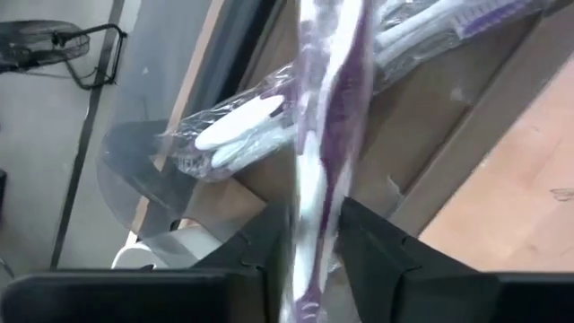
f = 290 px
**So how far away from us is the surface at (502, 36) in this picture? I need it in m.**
The camera is 0.134m from the surface at (502, 36).

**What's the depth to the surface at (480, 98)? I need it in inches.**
Somewhere near 5.6in.

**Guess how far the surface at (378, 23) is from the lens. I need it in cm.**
It's 12.9cm away.

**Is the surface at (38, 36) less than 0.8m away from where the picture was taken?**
no

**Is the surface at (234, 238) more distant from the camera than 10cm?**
no

